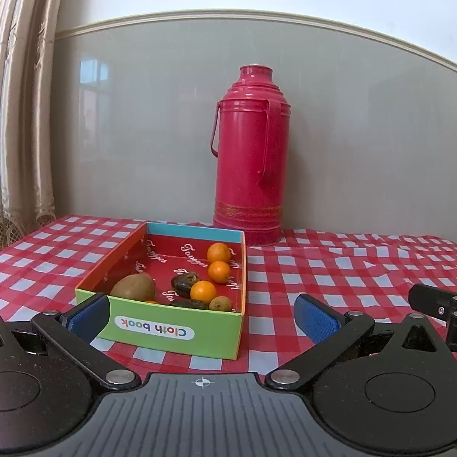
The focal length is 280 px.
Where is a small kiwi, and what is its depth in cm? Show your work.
Location: (137, 286)
Edges: (113, 286), (155, 286)
Apparent size = 155 - 113 = 42 px
True size ~ 4.7 cm
Depth = focal length * true size / apparent size = 280 * 4.7 / 42 = 31.3 cm
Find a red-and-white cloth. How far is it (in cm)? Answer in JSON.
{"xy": [368, 273], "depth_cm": 43.6}
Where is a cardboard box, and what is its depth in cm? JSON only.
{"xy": [162, 250], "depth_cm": 48.6}
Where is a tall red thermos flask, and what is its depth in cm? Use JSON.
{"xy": [254, 111], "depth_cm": 48.0}
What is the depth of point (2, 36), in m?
0.48
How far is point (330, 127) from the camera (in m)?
0.61
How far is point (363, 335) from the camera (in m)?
0.08
